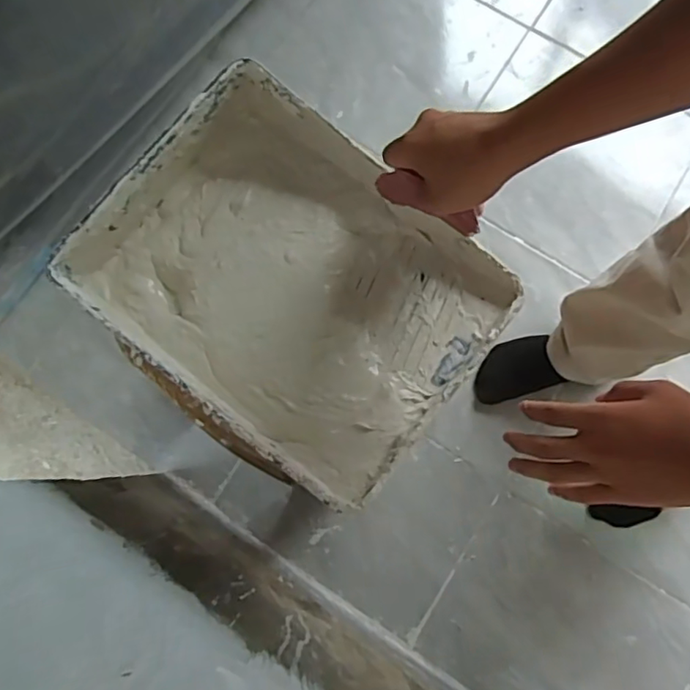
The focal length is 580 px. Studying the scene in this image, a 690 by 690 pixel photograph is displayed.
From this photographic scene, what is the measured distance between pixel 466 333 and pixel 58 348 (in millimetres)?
760

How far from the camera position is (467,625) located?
36.41 inches

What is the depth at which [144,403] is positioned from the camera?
3.309 ft

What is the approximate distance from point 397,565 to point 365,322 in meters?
0.552

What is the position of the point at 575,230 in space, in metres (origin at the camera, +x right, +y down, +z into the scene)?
(0.419, -0.209, 1.061)

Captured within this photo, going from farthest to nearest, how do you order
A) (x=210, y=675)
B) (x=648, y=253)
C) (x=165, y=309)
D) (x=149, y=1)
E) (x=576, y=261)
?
(x=576, y=261)
(x=149, y=1)
(x=648, y=253)
(x=165, y=309)
(x=210, y=675)

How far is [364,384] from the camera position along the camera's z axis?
0.538 meters

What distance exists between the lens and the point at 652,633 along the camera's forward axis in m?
0.917

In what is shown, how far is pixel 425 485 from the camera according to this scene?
973 millimetres

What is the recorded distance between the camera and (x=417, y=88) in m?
1.109

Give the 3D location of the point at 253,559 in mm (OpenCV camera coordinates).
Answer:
(-131, 308, 839)

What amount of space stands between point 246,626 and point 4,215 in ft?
2.093

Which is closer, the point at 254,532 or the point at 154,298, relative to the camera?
the point at 154,298

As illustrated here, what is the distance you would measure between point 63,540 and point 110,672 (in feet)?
0.546

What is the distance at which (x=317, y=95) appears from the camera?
1.088 meters

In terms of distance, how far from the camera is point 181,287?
57.2cm

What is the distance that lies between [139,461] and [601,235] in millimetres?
908

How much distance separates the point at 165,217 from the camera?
593 millimetres

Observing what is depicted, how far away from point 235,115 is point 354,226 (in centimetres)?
16.6

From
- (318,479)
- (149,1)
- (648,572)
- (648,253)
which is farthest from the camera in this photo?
(648,572)

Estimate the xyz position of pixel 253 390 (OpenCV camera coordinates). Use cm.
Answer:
(-8.4, 4.2, 53.0)

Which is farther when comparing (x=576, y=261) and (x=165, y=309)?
(x=576, y=261)
